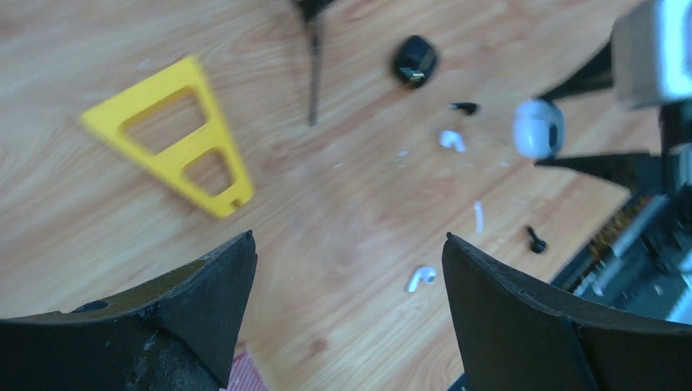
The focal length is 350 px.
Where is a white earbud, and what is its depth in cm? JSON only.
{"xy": [421, 278], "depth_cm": 34.0}
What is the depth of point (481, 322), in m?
0.105
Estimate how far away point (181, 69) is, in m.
0.285
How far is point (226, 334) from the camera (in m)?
0.115
